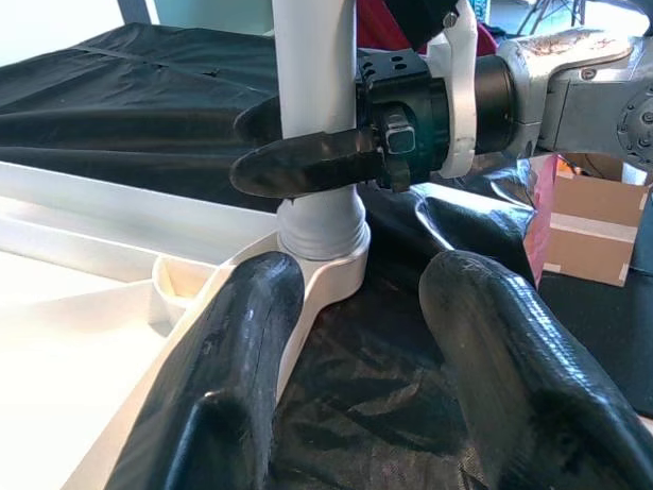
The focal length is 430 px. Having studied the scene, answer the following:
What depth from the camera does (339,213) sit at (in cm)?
23.4

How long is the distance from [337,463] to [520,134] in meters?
0.175

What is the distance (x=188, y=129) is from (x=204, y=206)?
15.5 cm

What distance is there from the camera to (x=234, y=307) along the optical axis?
0.072 meters

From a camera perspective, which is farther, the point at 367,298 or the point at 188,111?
the point at 188,111

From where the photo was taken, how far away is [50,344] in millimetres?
213

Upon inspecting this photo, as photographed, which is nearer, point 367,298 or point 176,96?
point 367,298

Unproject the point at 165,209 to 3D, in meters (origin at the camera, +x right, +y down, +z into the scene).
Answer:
(-0.104, -0.023, 0.274)

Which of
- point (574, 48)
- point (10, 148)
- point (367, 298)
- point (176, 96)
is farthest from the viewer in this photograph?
point (176, 96)

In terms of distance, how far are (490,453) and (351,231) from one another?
179 mm

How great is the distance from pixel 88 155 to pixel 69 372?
190 mm

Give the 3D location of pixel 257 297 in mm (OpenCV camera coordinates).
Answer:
(-12, 9, 77)

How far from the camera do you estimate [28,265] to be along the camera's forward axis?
10.01 inches

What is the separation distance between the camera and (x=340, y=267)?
241mm

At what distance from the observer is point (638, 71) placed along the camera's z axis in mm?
179

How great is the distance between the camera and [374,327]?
0.239 metres

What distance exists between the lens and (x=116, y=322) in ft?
0.727

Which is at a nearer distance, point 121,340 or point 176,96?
point 121,340

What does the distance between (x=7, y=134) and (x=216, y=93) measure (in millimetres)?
199

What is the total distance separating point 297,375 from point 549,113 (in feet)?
0.582

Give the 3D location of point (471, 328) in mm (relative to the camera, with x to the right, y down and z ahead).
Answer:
(26, 15, 76)

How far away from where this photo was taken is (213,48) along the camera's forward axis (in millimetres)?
584

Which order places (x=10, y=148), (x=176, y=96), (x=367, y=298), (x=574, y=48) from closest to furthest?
(x=574, y=48) → (x=367, y=298) → (x=10, y=148) → (x=176, y=96)
